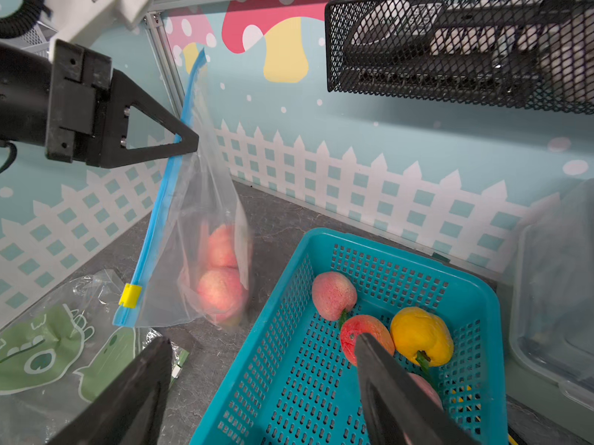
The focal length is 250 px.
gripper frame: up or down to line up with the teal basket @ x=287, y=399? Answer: down
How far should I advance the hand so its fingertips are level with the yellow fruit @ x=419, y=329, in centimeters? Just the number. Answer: 17.8
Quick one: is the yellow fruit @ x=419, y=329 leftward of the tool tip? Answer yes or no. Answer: no
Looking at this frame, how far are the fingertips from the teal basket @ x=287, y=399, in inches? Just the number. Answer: 13.1
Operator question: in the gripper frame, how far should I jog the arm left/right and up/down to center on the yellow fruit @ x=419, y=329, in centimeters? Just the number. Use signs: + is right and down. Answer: [21.3, 19.4]
